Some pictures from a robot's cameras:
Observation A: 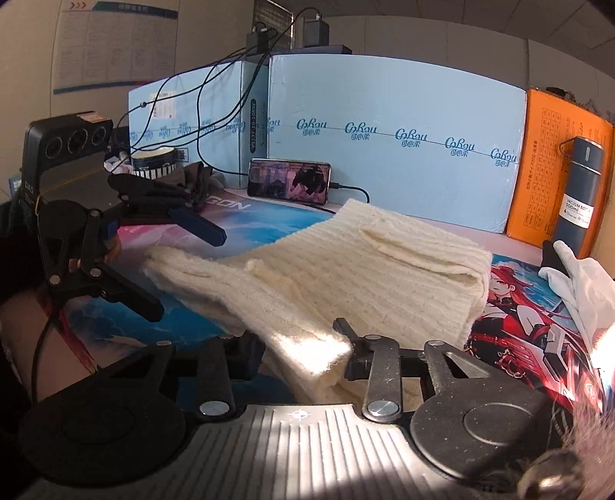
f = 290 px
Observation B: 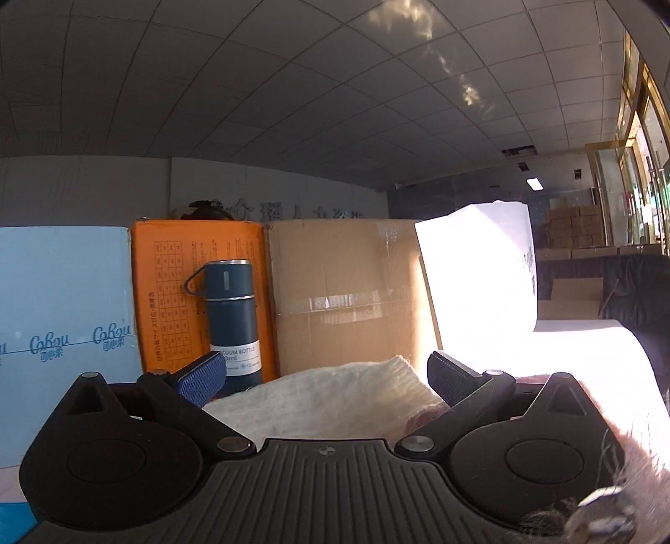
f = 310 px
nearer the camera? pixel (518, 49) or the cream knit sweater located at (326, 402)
The cream knit sweater located at (326, 402).
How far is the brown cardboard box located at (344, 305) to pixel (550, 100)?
356.5 cm.
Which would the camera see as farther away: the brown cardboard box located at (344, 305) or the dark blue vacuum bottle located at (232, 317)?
The brown cardboard box.
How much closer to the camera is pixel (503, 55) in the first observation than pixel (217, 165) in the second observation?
155.4 cm.
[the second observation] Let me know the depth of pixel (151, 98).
203.9 cm.
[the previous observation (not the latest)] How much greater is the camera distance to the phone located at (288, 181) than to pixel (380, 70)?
11.8 cm.
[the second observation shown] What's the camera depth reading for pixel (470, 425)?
6.2 cm.
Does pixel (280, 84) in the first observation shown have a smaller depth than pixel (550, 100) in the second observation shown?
Yes.
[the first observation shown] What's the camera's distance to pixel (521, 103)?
32.9 cm.
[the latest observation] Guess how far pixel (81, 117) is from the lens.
189.0 cm.
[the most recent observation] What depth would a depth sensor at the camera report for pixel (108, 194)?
279.5 cm.
